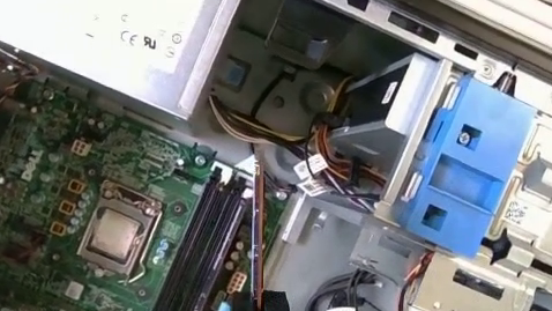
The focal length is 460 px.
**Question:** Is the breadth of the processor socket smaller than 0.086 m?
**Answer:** yes

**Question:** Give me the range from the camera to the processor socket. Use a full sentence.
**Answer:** The scene depth at the processor socket is 0.367 m.

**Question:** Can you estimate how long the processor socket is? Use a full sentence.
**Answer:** The object referred to as the processor socket is roughly 0.068 m long.

